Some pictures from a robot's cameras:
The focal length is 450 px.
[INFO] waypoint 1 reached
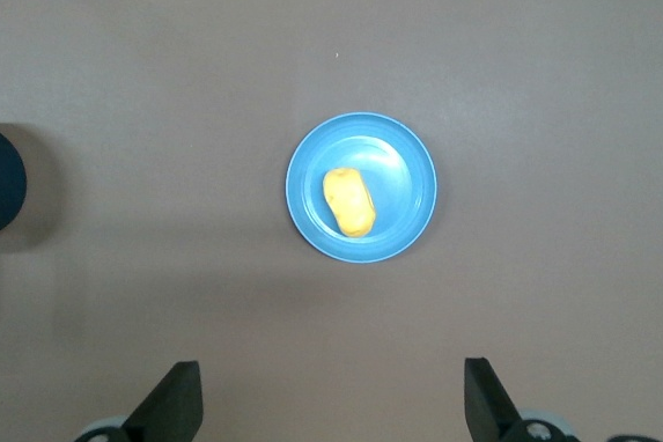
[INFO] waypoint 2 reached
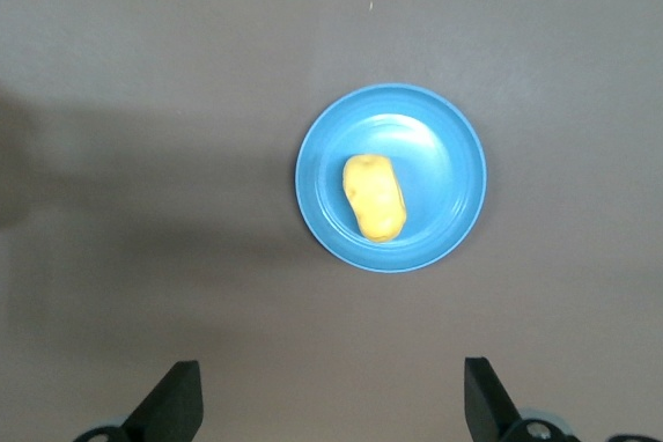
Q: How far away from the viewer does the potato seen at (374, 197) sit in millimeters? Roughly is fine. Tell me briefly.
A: It's roughly 436 mm from the lens.
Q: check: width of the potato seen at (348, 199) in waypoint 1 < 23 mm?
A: nope
